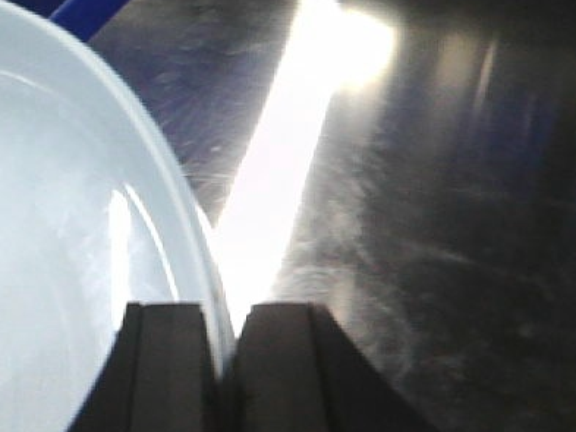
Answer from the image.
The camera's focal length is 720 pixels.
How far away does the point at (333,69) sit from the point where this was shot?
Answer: Around 50.7 cm.
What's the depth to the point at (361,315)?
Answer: Around 38.6 cm.
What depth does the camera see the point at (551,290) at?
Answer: Around 38.2 cm.
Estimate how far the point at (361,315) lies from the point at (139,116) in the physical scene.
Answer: Around 27.4 cm.
